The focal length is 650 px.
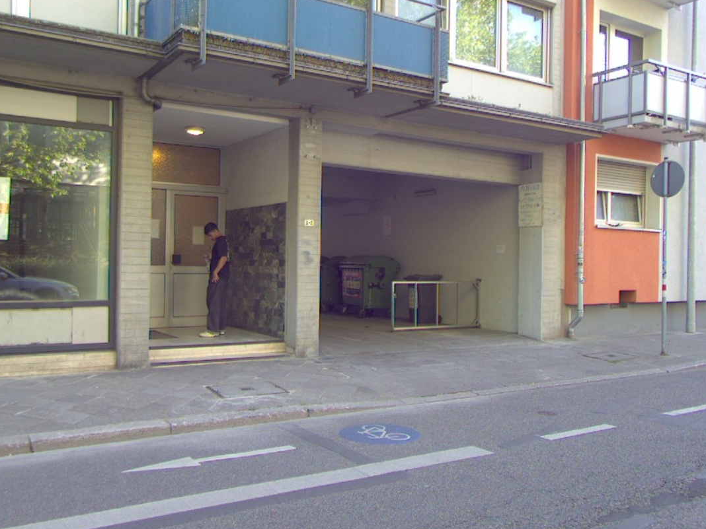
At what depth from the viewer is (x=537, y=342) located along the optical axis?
1161cm

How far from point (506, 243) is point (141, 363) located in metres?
7.90

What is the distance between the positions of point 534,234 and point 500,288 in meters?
1.38

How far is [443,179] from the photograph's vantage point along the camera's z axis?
14.7 meters

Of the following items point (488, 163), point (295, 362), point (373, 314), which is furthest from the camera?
point (373, 314)

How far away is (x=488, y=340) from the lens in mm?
11466

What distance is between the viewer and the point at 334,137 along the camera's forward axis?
1041 centimetres

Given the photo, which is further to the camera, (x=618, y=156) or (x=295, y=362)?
(x=618, y=156)

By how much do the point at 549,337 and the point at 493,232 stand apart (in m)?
2.43

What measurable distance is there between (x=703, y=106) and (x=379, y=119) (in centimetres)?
698

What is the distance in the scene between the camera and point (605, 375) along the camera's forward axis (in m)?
9.30

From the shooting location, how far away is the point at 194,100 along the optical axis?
27.9 feet

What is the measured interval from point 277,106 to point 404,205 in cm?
702

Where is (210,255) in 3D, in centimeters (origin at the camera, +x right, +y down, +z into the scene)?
(-221, -12, 990)

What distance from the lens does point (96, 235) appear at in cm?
839

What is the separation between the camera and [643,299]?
47.5 feet

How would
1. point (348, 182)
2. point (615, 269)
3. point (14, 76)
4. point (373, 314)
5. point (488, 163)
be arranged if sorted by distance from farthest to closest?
1. point (348, 182)
2. point (373, 314)
3. point (615, 269)
4. point (488, 163)
5. point (14, 76)

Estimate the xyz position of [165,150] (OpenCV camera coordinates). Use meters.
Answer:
(-3.19, -1.86, 10.77)

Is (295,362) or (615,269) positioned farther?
(615,269)

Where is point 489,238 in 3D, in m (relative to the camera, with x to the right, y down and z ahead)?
(2.77, -0.51, 13.63)

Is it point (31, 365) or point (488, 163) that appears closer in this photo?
point (31, 365)

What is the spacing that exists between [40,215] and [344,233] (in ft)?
26.6

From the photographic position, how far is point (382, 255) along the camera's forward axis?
50.8 ft
